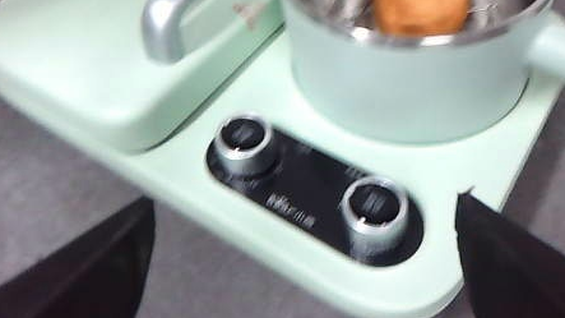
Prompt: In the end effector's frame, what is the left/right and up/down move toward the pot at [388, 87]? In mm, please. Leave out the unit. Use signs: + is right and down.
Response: [44, 43]

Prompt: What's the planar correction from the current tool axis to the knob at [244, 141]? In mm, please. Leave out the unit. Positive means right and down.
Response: [-34, 80]

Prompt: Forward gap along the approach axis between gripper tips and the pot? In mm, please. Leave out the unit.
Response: 176

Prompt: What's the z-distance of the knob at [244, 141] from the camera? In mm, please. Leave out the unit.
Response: 326

